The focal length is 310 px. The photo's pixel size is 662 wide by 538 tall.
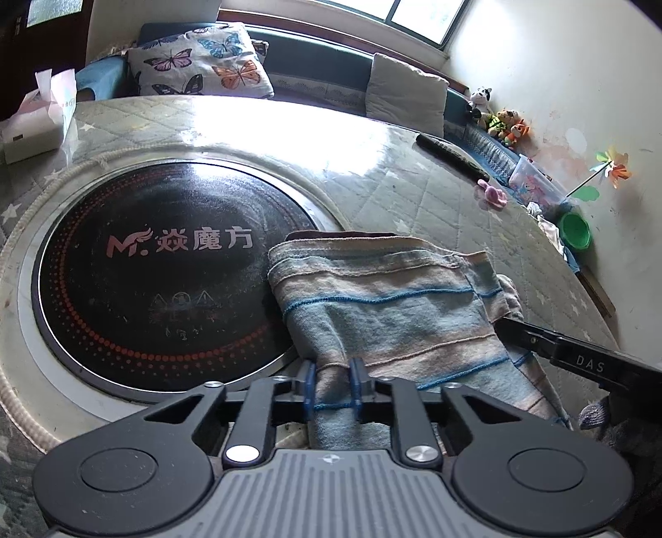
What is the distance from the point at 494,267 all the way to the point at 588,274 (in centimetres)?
169.9

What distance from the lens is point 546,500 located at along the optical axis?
0.122 ft

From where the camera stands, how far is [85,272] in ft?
0.522

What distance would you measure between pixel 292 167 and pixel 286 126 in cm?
12.7

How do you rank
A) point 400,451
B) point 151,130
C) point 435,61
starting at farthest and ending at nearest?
point 435,61
point 151,130
point 400,451

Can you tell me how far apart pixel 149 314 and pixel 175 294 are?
2.2 centimetres

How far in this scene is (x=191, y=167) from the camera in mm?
263

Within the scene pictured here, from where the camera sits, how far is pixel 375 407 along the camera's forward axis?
0.101 m

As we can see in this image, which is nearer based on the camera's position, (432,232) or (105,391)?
(105,391)

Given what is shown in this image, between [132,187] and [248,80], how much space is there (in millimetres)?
1278

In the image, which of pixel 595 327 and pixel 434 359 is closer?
pixel 434 359

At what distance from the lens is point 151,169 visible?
24.3 cm

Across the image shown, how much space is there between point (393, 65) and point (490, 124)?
0.929 m

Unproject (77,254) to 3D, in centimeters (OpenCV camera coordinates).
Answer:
(-18.5, -2.6, 16.4)

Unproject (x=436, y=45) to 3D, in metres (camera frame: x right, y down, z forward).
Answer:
(1.025, -2.424, 2.180)

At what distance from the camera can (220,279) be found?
7.73 inches

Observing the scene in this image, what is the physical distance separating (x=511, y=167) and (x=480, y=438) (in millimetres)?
2199

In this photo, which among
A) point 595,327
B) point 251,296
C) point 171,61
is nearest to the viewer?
point 251,296

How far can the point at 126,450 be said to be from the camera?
2.04 inches

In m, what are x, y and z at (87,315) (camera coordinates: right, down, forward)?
(-0.152, 0.015, 0.143)

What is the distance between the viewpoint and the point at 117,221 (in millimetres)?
194

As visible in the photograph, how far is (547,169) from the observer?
1643mm

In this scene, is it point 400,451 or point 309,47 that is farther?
point 309,47
